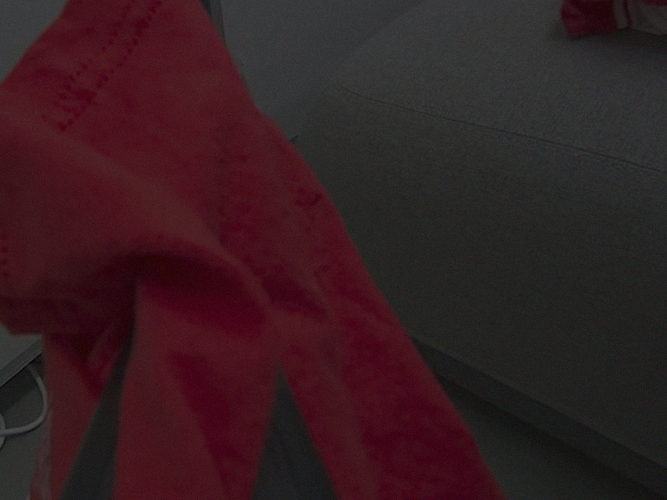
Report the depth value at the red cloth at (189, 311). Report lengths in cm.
Approximately 8.1 cm.
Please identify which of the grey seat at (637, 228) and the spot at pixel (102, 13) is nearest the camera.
The spot at pixel (102, 13).
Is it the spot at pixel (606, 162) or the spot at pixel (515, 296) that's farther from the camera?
The spot at pixel (515, 296).
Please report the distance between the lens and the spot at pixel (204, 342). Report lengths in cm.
Approximately 7.6 cm.
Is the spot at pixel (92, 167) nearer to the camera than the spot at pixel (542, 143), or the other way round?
The spot at pixel (92, 167).
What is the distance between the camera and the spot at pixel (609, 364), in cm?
Approximately 45.4 cm.
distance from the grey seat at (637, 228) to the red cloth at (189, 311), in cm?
Approximately 37.9 cm.
